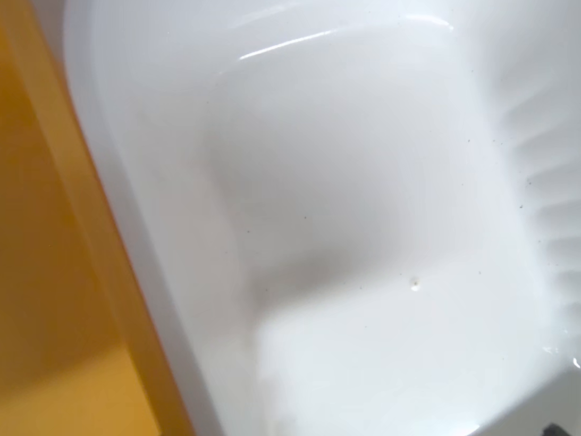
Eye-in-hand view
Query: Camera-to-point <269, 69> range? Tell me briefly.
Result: Looks like 0.150 m.
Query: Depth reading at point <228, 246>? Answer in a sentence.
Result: The camera is 0.143 m from point <228, 246>.
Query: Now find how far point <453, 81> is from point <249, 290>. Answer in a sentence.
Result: They're about 0.126 m apart.
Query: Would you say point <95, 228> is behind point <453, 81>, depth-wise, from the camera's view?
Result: No
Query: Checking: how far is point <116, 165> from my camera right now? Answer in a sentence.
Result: It's roughly 0.085 m from the lens.
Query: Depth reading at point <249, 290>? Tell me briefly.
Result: Maybe 0.143 m.
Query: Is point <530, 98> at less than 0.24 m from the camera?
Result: Yes
